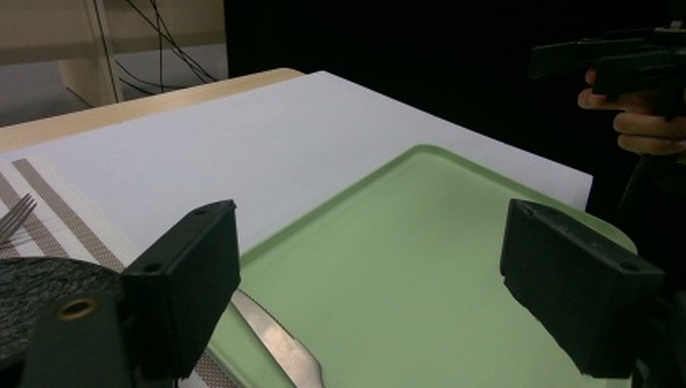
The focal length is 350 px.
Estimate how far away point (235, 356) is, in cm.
22.4
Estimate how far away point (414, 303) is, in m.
0.283
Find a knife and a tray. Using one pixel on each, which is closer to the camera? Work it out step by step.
Knife: at (277, 340), depth ≈ 23.6 cm
Tray: at (421, 235), depth ≈ 35.4 cm
Comparison: 23.6 < 35.4
Answer: knife
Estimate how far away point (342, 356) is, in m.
0.237
